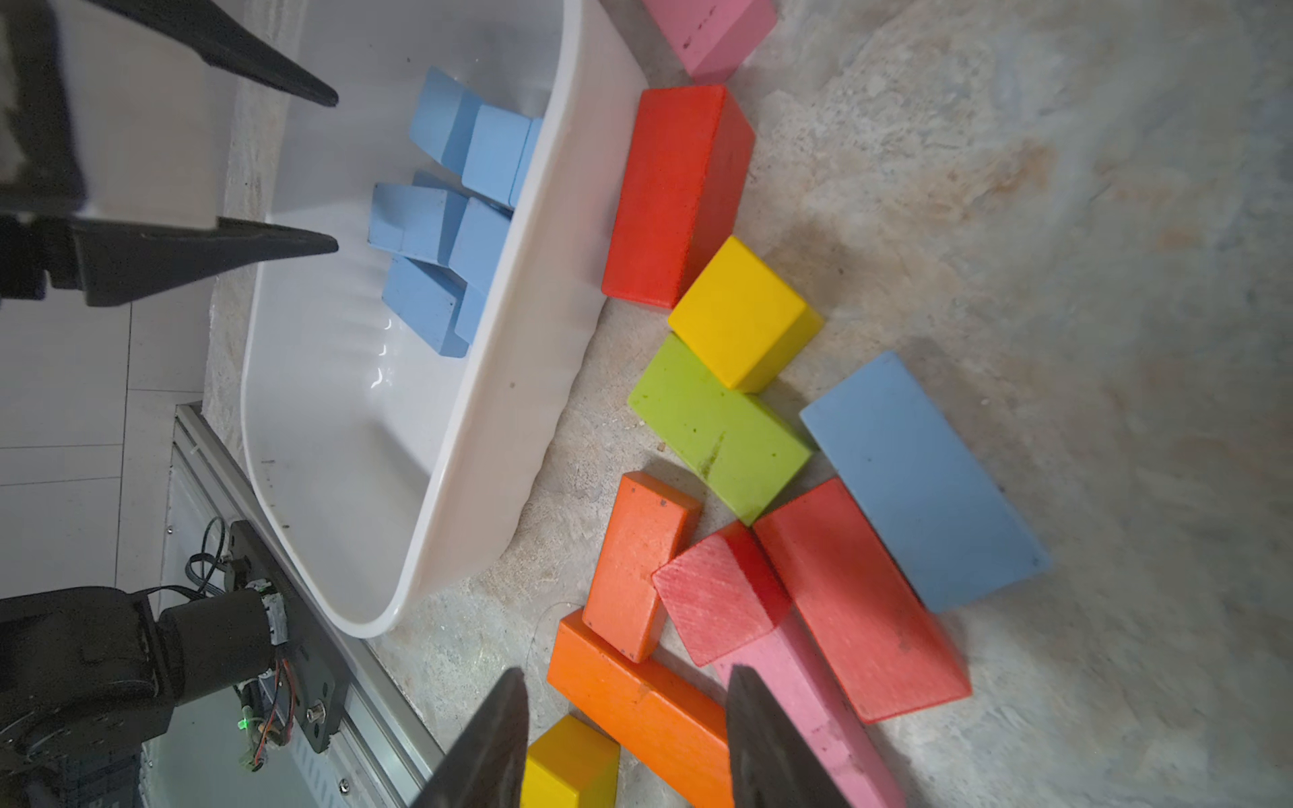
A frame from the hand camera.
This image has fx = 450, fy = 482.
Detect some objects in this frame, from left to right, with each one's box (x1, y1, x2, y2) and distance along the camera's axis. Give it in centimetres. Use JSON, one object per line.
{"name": "white plastic bin", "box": [242, 0, 646, 637], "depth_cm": 26.1}
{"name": "blue block", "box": [368, 183, 467, 265], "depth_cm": 20.4}
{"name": "blue block", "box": [383, 255, 469, 358], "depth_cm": 22.5}
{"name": "blue block", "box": [409, 67, 482, 175], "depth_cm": 19.1}
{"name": "blue block", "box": [448, 199, 510, 292], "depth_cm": 19.0}
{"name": "blue block", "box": [455, 285, 488, 343], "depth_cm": 21.1}
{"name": "blue block", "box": [462, 105, 531, 205], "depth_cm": 17.6}
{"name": "orange block", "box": [548, 611, 734, 808], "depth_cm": 16.2}
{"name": "orange block", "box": [583, 471, 702, 662], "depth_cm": 16.4}
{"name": "red block", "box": [602, 86, 754, 309], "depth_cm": 13.5}
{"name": "green block", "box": [628, 333, 812, 525], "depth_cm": 14.5}
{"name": "red block", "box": [653, 521, 791, 666], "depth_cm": 13.5}
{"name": "yellow block", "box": [669, 237, 824, 393], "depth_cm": 12.9}
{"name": "pink block", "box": [714, 614, 906, 808], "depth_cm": 13.9}
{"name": "red block", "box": [754, 478, 972, 722], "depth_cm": 12.5}
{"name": "blue block", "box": [801, 352, 1051, 613], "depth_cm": 11.7}

